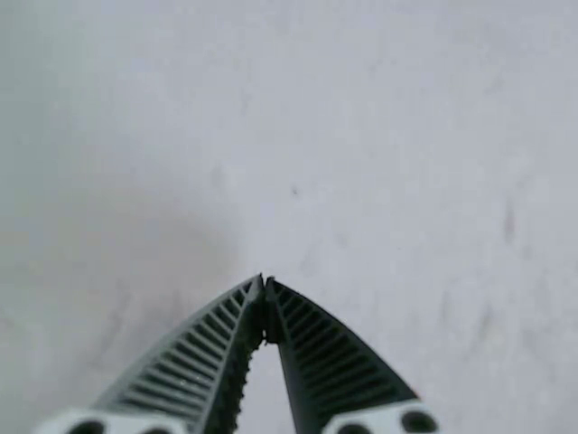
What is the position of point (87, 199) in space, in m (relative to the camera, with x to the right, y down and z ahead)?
(-0.078, -0.008, 0.159)

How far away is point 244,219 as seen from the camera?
0.530 feet

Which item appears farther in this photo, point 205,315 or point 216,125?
point 216,125

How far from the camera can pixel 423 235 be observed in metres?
0.164

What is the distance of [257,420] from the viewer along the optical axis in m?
0.153

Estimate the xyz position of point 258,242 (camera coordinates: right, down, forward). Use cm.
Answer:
(-1.2, 0.9, 16.1)

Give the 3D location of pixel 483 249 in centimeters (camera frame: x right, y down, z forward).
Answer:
(7.8, 1.2, 16.4)

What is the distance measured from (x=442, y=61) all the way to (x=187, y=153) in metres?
0.114

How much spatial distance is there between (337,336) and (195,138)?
10.2 cm

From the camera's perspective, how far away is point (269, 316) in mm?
117

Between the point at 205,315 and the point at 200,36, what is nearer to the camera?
the point at 205,315

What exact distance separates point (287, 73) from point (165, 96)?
51 mm

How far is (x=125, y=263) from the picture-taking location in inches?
6.18

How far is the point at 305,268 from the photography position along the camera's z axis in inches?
6.32

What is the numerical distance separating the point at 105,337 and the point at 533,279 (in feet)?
0.549

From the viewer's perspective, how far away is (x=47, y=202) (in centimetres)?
15.8

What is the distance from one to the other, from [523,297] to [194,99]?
0.502ft

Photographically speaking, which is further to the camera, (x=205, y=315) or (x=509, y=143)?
(x=509, y=143)

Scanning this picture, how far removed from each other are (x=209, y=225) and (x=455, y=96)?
11.5cm

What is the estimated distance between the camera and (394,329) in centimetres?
15.9

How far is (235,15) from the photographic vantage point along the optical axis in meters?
0.171
